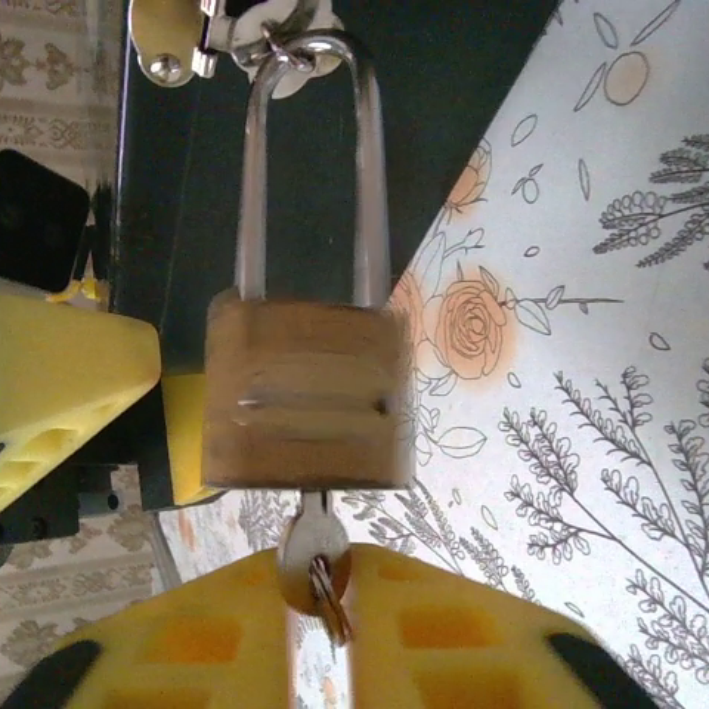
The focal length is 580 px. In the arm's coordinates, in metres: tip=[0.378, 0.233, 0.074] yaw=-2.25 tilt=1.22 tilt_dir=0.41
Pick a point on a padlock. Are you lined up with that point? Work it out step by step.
Padlock: at (306, 383)
Where the gripper would land if lowered straight down: (594, 525)
Offset right in the picture ≈ 0.014 m, after correcting for the viewing angle (in raw pixels, the point is left of the landing spot)
Offset up in the picture ≈ 0.032 m
Picture right, in the arm's axes = (cos(yaw), sin(yaw)) = (cos(-2.25), sin(-2.25)) = (-0.628, -0.778)
Picture up, in the arm's axes = (-sin(yaw), cos(yaw)) = (0.778, -0.628)
Move = offset right × picture right + offset up × picture up = 0.014 × (-0.628, -0.778) + 0.032 × (0.778, -0.628) = (0.016, -0.031) m
New position = tip + move = (0.378, 0.233) + (0.016, -0.031) = (0.394, 0.202) m
Length of the move = √(0.016² + (-0.031)²) = 0.035 m
Lined up (within 0.02 m)? 0.035 ≥ 0.02, so no
